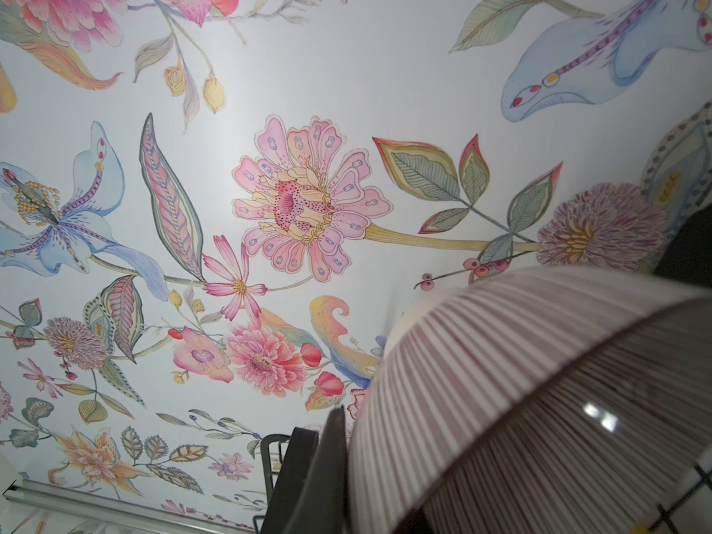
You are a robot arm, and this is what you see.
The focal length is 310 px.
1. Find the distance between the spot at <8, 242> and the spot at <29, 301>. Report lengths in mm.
Looks like 90 mm.
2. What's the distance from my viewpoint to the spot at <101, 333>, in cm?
I'd say 42.5 cm.
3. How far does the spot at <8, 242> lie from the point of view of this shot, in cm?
Estimated at 36.1 cm.
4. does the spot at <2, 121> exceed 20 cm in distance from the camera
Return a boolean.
true
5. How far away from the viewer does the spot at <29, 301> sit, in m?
Close to 0.411 m.
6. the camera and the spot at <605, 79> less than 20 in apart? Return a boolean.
true
